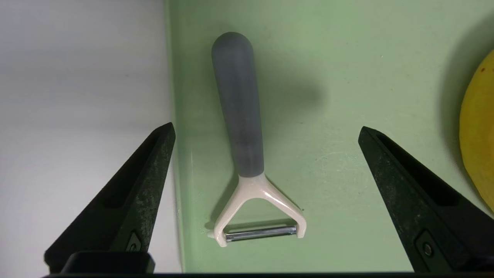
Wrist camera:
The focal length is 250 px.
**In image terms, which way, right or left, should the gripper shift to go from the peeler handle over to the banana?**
right

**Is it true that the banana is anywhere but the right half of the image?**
no

